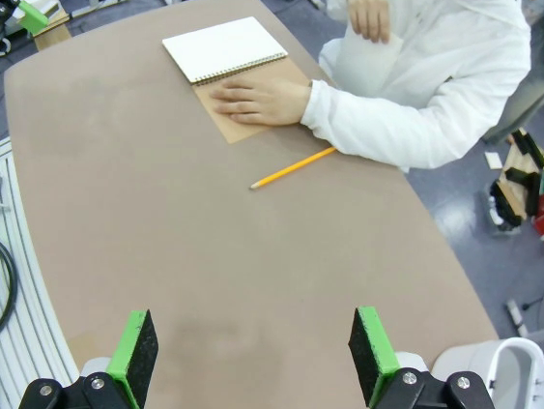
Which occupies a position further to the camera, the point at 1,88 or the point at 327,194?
the point at 1,88

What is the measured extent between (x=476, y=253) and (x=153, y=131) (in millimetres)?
1723

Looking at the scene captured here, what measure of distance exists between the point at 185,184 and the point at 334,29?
1983mm

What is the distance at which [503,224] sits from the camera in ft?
5.35

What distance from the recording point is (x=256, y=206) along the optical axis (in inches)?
20.39

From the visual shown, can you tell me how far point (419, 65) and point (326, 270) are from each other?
1.255ft

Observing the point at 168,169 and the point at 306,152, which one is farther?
the point at 306,152

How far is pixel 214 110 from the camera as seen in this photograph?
57.5cm

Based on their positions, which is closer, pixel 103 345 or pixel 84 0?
pixel 103 345

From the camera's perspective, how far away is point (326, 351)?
0.45m

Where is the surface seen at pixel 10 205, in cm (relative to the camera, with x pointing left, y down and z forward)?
(54.3, -0.3, 58.7)

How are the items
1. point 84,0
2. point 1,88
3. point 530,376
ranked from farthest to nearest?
point 84,0 → point 1,88 → point 530,376

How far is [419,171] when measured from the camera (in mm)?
1810

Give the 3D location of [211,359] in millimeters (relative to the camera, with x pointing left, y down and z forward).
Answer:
(78, 199, 418)

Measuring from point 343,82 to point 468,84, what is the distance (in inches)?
10.72

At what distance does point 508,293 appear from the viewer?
5.182 feet

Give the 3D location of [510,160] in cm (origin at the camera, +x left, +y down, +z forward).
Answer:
(-158.0, -30.1, 193.9)

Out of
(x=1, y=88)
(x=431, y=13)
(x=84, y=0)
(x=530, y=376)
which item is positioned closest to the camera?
(x=530, y=376)

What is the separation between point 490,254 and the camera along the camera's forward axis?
5.397ft

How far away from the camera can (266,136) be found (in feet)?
1.88

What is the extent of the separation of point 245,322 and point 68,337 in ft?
0.81

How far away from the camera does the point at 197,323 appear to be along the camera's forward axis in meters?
0.43

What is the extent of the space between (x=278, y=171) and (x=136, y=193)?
0.22 meters
